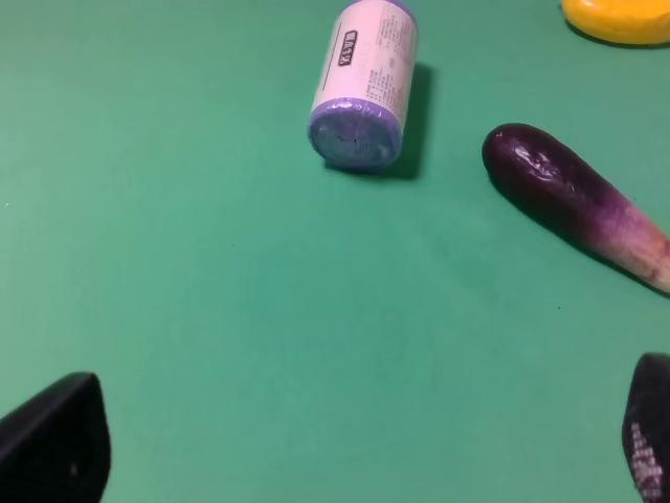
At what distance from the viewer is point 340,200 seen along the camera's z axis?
1.423 ft

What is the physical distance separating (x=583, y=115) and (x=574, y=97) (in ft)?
0.061

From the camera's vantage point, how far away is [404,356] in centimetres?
37.2

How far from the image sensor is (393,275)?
0.402 meters

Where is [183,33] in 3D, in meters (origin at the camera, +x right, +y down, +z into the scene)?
(-0.124, -0.177, 0.528)

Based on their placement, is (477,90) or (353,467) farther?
(477,90)

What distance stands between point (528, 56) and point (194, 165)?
27.3 centimetres

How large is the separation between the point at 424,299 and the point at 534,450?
104 millimetres

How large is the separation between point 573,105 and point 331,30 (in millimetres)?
200

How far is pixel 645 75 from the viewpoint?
48.9cm

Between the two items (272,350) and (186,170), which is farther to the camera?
(186,170)

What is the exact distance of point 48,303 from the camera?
0.396 m

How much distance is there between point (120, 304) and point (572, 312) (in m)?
0.274

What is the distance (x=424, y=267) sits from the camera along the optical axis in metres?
0.404

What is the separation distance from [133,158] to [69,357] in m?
0.152

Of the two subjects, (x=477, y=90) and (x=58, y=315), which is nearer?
(x=58, y=315)

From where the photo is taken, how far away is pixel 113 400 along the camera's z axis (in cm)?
36.2

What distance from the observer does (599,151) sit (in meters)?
0.451

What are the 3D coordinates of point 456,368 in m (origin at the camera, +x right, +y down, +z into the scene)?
(0.071, 0.069, 0.368)

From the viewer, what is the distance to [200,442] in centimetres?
34.8

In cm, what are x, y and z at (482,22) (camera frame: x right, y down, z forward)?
(12.1, -18.5, 52.7)
